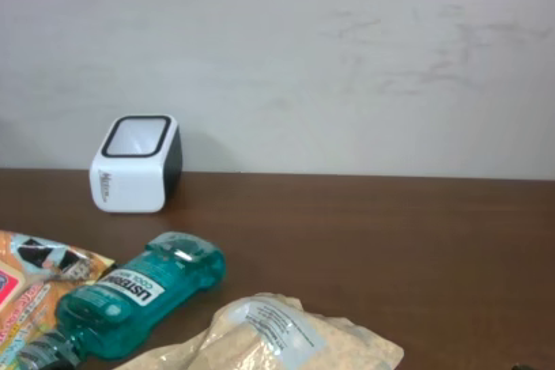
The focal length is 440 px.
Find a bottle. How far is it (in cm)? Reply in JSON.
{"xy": [110, 312], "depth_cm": 32.3}
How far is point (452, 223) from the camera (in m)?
0.500
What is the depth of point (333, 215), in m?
0.523
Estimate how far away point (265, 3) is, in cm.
52.5
